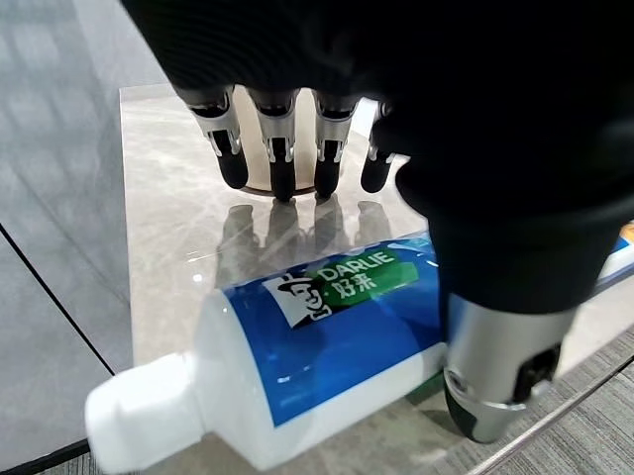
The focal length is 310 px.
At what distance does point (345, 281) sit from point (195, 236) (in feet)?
0.297

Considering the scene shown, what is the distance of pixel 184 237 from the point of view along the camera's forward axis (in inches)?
5.75

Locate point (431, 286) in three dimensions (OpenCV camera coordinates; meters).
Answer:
(0.033, 0.009, 0.092)

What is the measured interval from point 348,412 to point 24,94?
1.634 ft

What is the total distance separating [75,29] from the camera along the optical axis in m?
0.342

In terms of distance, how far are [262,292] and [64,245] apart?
51.7cm

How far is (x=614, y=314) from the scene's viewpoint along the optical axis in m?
0.135

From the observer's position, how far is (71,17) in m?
0.335

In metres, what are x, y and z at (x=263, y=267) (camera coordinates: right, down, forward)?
(-0.025, 0.005, 0.135)

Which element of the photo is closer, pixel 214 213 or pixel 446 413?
pixel 446 413

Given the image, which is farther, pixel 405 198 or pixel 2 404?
pixel 2 404

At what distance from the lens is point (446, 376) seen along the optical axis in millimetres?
90

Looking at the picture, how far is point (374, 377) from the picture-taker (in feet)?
0.250

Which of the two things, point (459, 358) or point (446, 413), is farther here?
point (446, 413)

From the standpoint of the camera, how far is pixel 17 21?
1.038 ft

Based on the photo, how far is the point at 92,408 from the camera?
65 millimetres
